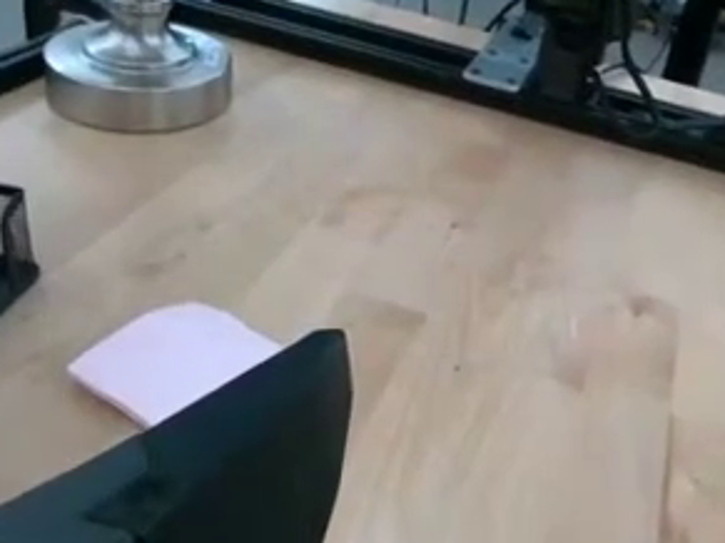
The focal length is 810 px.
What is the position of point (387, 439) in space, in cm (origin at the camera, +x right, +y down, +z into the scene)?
(1.3, 7.6, 37.7)

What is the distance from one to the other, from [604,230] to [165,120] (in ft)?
1.024

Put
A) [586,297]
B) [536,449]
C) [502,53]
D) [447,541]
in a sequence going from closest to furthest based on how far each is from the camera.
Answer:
1. [447,541]
2. [536,449]
3. [586,297]
4. [502,53]

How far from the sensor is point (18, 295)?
434 millimetres

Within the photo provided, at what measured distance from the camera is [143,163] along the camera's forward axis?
0.553 m

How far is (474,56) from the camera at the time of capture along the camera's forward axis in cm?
71.6

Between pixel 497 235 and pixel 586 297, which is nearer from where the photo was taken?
pixel 586 297

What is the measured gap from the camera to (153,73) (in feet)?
1.913

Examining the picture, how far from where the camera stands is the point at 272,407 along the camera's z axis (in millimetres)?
84

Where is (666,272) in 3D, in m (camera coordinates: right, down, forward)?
(0.196, 0.002, 0.499)

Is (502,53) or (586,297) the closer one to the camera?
(586,297)

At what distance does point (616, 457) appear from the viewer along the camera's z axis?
375 mm

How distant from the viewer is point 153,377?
39.0 cm

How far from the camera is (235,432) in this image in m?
0.079

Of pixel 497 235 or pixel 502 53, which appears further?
pixel 502 53

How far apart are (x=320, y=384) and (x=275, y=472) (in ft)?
0.044

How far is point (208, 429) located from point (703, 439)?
0.364 meters

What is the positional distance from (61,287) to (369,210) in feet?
0.601

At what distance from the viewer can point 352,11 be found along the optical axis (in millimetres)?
826

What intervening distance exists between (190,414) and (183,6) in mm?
715

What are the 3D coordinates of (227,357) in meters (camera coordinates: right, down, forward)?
(-0.062, 0.040, 0.405)

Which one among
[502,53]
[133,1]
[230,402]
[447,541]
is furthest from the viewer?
[502,53]
